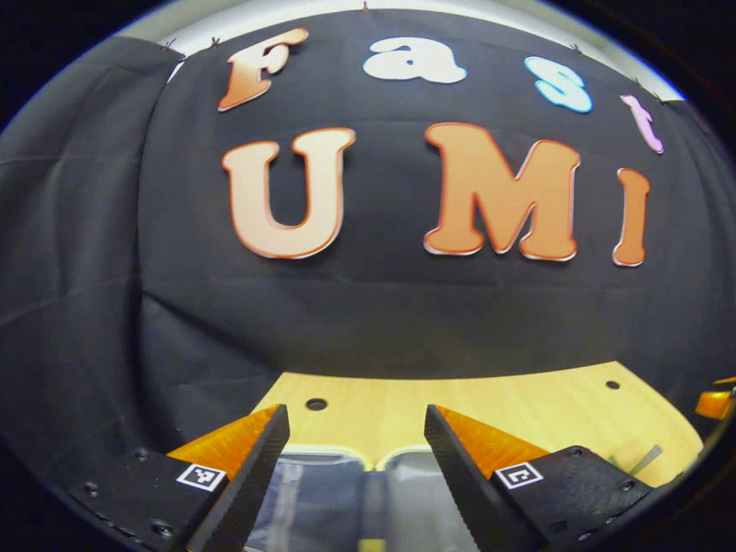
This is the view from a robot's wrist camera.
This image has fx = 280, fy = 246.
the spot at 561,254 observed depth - 0.55 metres
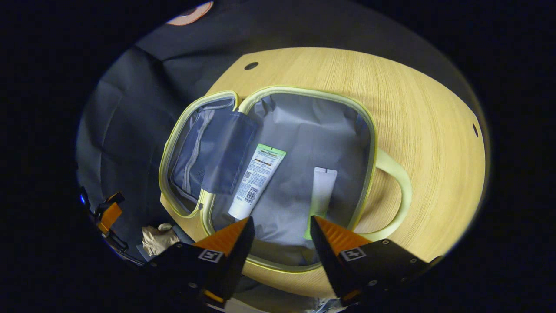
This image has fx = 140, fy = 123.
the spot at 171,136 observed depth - 0.28 metres
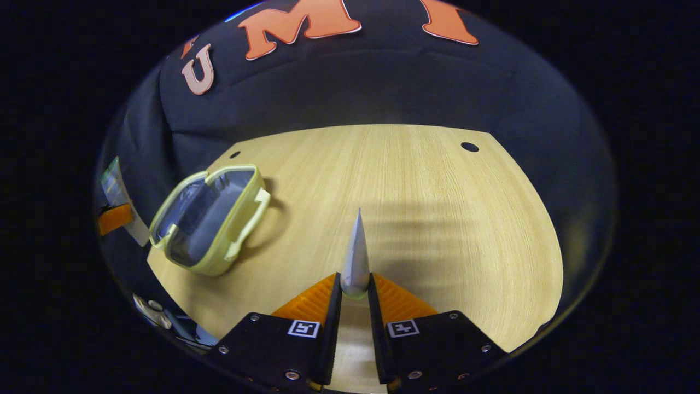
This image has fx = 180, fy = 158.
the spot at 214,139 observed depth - 0.60 metres
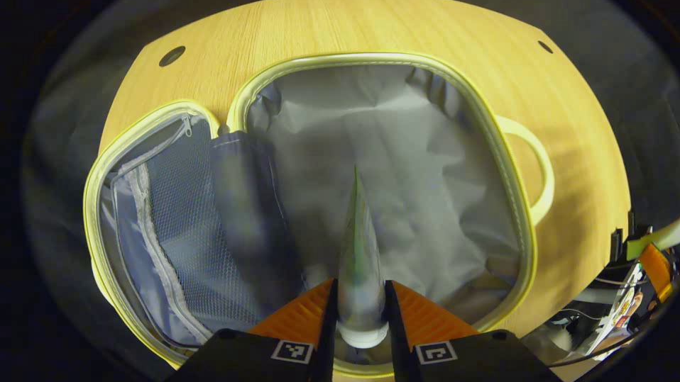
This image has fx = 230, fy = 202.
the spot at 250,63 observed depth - 0.25 metres
